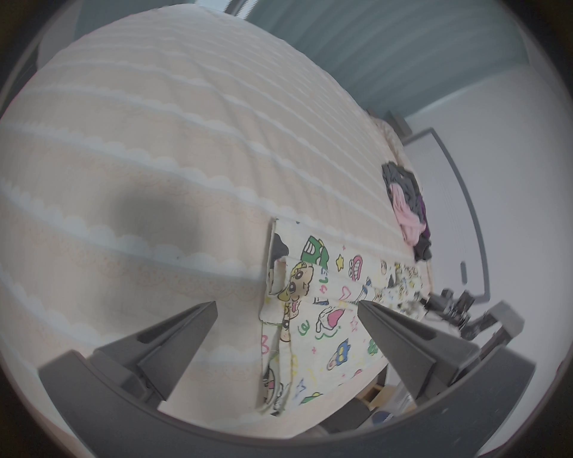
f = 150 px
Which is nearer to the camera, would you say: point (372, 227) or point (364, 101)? Point (372, 227)
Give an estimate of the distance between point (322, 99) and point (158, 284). About 0.632 m
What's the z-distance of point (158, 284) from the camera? About 0.094 m
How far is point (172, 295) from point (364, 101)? About 1.932 m
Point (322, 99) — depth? About 0.426 m
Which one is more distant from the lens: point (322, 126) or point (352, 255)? Point (322, 126)
